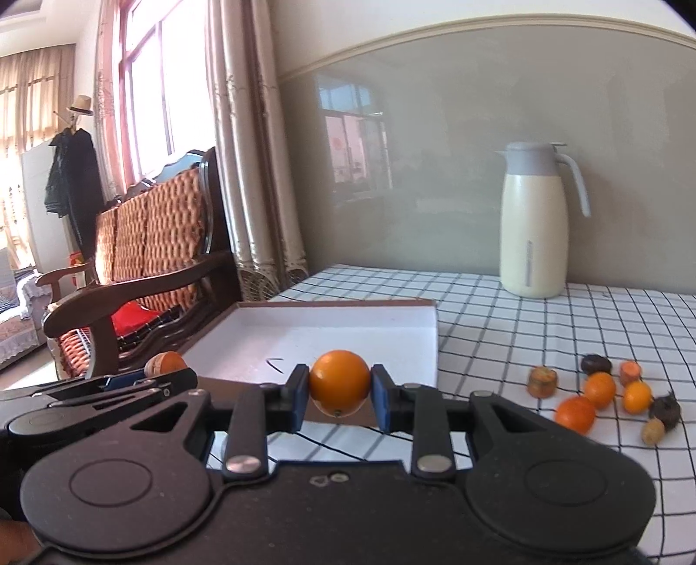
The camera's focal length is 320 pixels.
Question: Which is at a greater distance from the camera, the surface at (214, 487) or the surface at (426, 28)?
Answer: Looks like the surface at (426, 28).

Question: Is the camera more than 90 cm away from the cream thermos jug?
Answer: No.

Question: At which pixel can you see the checked tablecloth, and how far away, in cm?
Answer: (500, 314), 47.2 cm

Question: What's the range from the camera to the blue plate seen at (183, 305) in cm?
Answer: I'd need a view that shows the blue plate, and this one doesn't.

